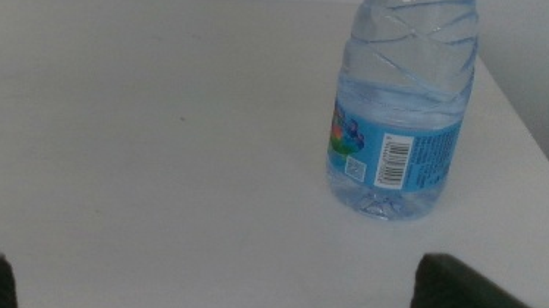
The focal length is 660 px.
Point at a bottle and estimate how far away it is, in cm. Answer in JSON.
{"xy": [408, 60], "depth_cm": 31.8}
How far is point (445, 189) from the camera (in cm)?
39.1
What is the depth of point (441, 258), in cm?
11.1
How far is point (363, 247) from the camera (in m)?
0.348
